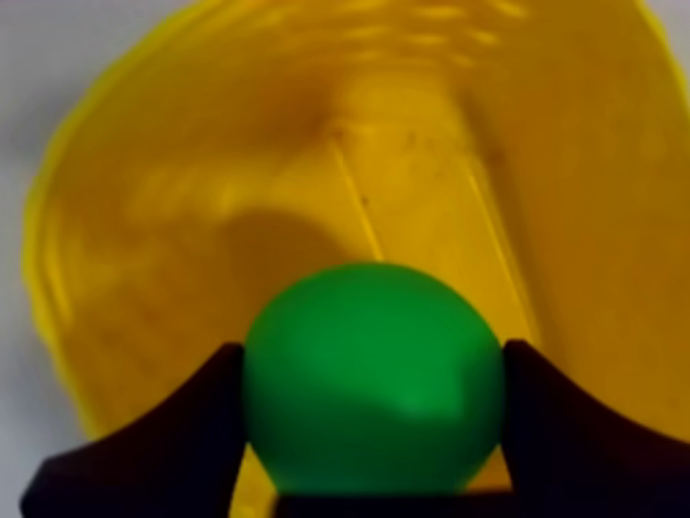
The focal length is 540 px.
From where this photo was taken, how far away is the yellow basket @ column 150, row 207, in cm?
17.7 cm
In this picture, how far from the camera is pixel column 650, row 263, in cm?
14.4 cm
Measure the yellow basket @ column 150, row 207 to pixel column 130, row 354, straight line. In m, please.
0.051 m
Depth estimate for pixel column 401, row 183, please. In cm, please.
20.8 cm
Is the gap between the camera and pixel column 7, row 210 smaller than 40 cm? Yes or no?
yes
